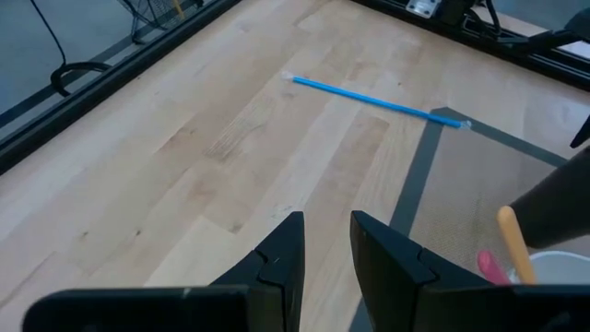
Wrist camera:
farther from viewpoint the surface at (433, 193) vs the surface at (422, 70) = The surface at (422, 70)
farther from viewpoint the surface at (501, 303) vs the surface at (386, 178) = The surface at (386, 178)
farther from viewpoint the surface at (255, 37) vs the surface at (43, 294) = The surface at (255, 37)
sensor-to-surface at (379, 172) distance = 0.381 metres
